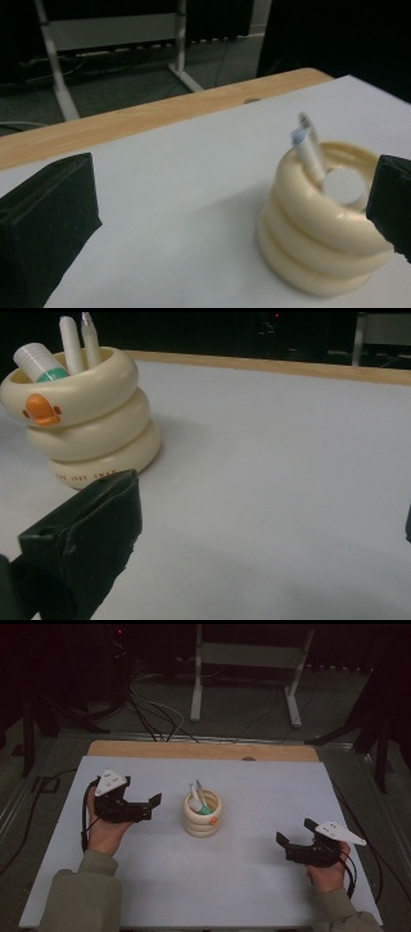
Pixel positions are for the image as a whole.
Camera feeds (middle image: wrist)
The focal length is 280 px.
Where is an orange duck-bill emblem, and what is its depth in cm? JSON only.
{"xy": [41, 409], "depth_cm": 18.7}
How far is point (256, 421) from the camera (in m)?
0.308
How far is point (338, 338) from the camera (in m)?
1.645
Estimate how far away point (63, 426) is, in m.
0.202
